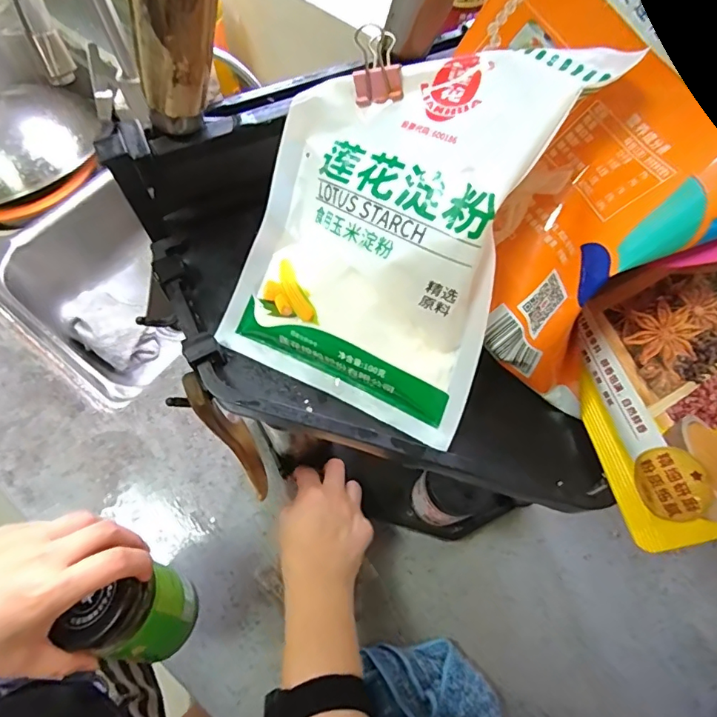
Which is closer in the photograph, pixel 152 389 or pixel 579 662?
pixel 579 662

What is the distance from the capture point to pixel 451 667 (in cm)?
44.3

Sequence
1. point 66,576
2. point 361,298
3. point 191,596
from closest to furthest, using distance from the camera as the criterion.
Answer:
point 361,298
point 66,576
point 191,596

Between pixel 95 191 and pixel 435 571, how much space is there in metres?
0.754

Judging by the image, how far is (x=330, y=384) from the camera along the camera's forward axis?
0.769 ft

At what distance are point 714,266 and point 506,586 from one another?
420 millimetres

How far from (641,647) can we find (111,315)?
0.821 metres

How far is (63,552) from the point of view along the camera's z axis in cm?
30.4

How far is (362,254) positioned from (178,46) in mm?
99

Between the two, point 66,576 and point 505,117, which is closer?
point 505,117

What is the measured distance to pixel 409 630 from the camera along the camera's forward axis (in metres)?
0.486

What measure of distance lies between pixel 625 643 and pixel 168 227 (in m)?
0.560

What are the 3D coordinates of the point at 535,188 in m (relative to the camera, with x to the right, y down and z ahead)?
(0.071, -0.068, 0.195)

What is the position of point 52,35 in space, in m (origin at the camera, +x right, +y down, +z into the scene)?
(-0.277, -0.293, 0.441)

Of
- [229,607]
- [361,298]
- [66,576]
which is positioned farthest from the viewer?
[229,607]

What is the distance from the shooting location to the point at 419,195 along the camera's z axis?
0.611 ft

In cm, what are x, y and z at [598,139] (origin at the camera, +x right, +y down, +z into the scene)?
(9.4, -8.5, 19.0)

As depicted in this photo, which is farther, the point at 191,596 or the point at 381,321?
the point at 191,596

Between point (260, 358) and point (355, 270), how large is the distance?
71 millimetres

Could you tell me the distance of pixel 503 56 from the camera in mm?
181

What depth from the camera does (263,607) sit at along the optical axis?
0.488m

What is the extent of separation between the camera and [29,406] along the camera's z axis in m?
0.558

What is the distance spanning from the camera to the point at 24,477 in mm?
532
